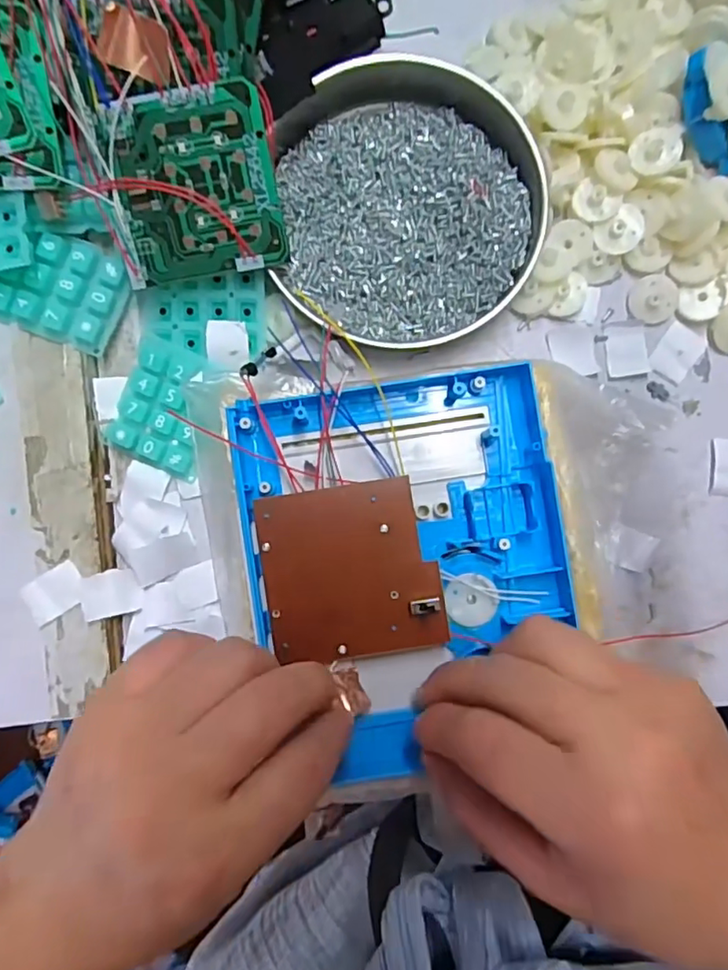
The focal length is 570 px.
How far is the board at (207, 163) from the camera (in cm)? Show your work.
Edge pixels: (173, 89), (210, 275)
Physical span ≈ 8.2 cm
Apparent span = √((210 - 173)² + (275 - 89)²) = 190 px
Depth = focal length · physical span / apparent span = 570 · 8.2 / 190 = 24.6 cm
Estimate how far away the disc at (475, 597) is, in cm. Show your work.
Edge pixels: (444, 601), (499, 601)
Physical span ≈ 2.4 cm
Apparent span = 499 - 444 = 55 px
Depth = focal length · physical span / apparent span = 570 · 2.4 / 55 = 24.9 cm
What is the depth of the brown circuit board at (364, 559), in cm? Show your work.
Edge pixels: (265, 594), (438, 568)
Physical span ≈ 7.5 cm
Apparent span = √((438 - 265)² + (594 - 568)²) = 175 px
Depth = focal length · physical span / apparent span = 570 · 7.5 / 175 = 24.4 cm
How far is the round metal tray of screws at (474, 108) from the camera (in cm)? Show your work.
Edge pixels: (409, 53), (409, 350)
Physical span ≈ 14.5 cm
Apparent span = 350 - 53 = 297 px
Depth = focal length · physical span / apparent span = 570 · 14.5 / 297 = 27.8 cm
